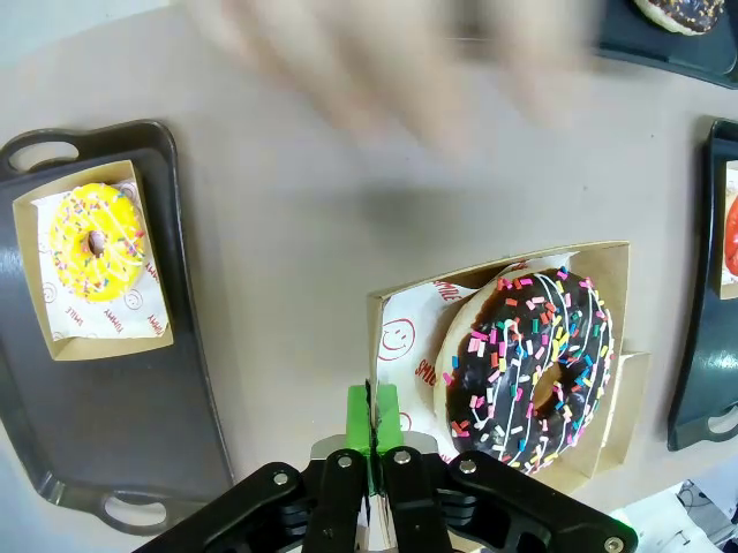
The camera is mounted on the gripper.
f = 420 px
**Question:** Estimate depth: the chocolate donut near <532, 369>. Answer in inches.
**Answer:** about 6.0 in

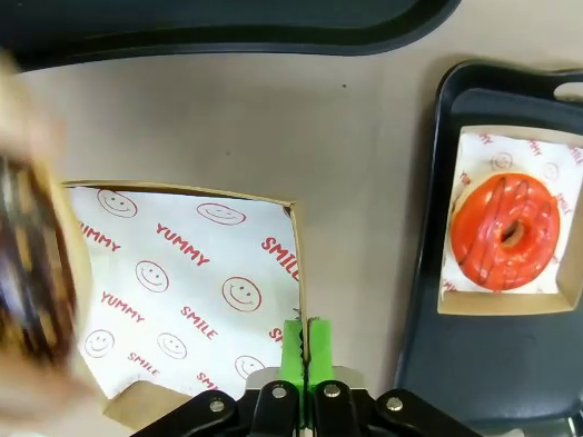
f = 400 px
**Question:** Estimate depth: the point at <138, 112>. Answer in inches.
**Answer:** about 11.7 in

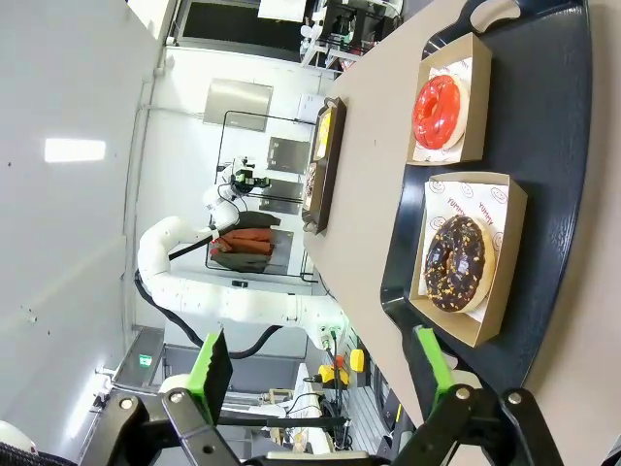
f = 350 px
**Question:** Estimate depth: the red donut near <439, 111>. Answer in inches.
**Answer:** about 14.2 in

